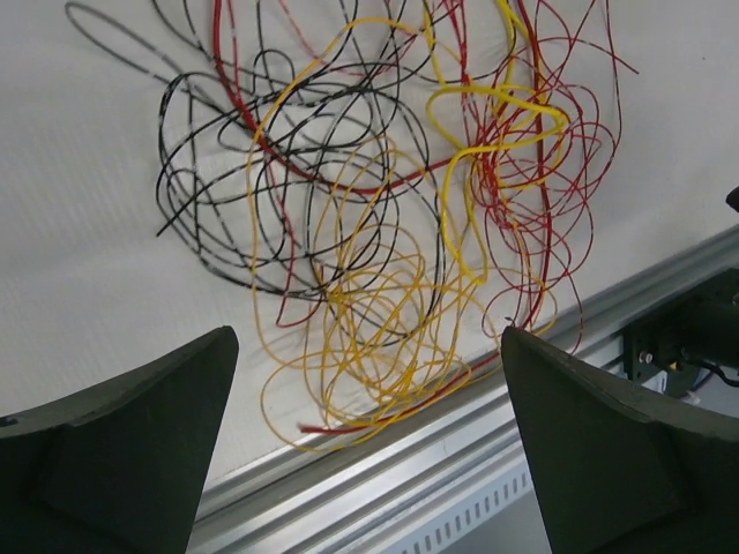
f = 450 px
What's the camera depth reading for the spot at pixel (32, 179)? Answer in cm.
21.1

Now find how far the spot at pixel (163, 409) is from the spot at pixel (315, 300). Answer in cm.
19.0

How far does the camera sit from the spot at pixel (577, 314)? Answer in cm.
39.9

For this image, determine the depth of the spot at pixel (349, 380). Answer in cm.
31.3

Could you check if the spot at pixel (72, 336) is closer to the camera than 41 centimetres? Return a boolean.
True

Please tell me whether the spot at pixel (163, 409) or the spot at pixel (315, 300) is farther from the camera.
spot at pixel (315, 300)

